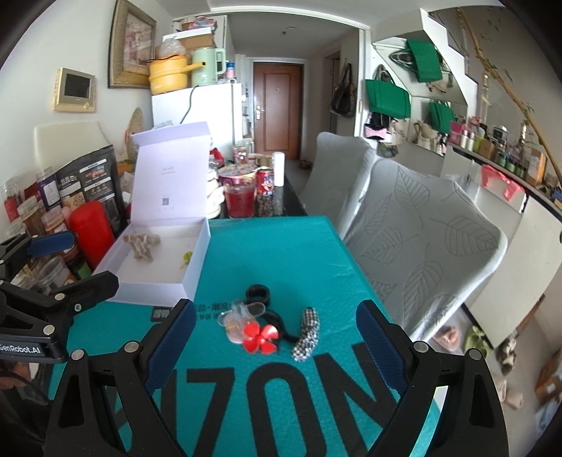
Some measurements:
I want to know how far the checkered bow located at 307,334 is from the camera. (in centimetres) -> 27.6 centimetres
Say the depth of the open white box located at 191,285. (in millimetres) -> 358 millimetres
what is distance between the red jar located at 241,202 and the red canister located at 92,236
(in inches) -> 15.6 inches
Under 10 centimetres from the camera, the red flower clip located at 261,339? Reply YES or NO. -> NO
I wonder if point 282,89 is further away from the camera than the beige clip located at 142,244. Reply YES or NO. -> YES
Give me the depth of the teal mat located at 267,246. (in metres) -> 0.485 metres
